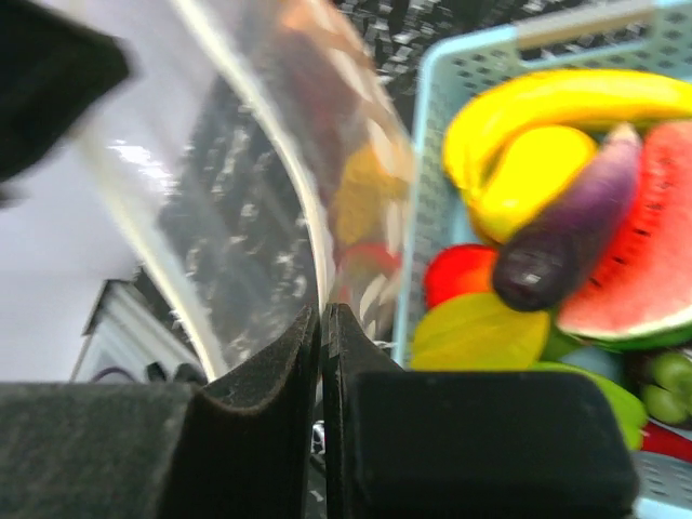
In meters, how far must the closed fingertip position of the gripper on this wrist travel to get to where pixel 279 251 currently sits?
0.33

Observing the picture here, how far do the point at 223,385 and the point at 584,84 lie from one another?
0.989 ft

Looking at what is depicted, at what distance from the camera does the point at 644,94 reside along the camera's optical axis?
10.27 inches

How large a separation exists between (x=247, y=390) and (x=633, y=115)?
308 mm

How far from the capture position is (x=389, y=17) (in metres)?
0.45

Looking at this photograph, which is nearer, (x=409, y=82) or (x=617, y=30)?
(x=617, y=30)

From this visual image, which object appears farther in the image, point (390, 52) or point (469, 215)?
point (390, 52)

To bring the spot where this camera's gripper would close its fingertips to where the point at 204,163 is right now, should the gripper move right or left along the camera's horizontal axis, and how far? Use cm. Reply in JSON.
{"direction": "left", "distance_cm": 17.9}

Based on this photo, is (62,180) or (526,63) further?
(62,180)

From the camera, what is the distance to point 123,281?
62.6cm

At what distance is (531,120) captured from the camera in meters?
0.30

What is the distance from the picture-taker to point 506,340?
0.807 ft

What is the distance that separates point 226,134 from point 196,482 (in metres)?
0.56

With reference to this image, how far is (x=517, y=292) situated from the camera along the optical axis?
209mm

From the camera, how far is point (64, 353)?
0.63 meters

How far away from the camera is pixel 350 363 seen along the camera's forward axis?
0.290 feet

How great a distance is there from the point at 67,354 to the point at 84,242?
0.18 meters

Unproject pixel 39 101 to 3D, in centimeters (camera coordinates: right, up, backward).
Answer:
(-11.4, 6.0, -15.7)

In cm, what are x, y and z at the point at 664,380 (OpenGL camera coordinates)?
(17.9, -6.6, -23.7)

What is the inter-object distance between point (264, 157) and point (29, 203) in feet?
0.95

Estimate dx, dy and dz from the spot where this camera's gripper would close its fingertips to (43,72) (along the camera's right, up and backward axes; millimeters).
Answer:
(-103, 87, -5)

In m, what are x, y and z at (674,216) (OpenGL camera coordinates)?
(0.177, 0.025, -0.228)

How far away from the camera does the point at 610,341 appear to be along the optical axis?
225mm

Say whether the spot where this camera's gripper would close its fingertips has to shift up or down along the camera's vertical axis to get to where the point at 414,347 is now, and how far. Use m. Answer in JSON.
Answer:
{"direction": "down", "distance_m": 0.040}

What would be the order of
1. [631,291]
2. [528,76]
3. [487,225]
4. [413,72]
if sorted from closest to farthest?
[631,291]
[487,225]
[528,76]
[413,72]

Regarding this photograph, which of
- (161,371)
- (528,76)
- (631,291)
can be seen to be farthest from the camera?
(161,371)

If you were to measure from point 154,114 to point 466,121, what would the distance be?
44.0 centimetres
